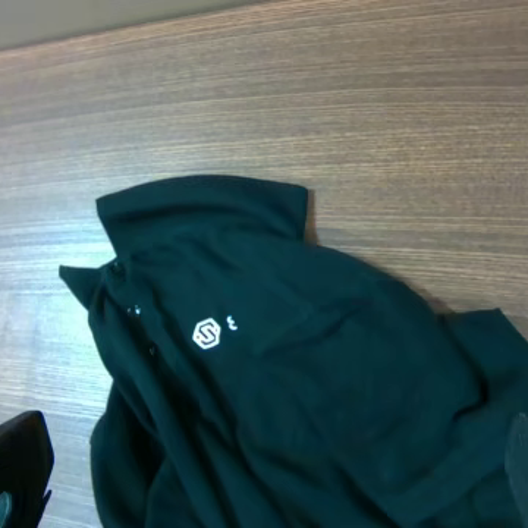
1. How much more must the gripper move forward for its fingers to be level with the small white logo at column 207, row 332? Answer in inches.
About 9.6in along the axis.
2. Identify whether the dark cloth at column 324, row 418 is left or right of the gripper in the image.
Confirmed: right.
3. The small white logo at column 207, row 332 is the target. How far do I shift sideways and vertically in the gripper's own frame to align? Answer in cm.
The in-plane displacement from the gripper axis to the small white logo at column 207, row 332 amounts to 6.5cm to the left and 13.4cm down.
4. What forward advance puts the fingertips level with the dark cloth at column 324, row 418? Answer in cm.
18.3cm.
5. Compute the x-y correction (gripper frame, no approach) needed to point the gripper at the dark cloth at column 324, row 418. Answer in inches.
In the end effector's frame, pointing the fingers straight at the dark cloth at column 324, row 418 calls for a shift of 0.9in to the right and 6.4in down.
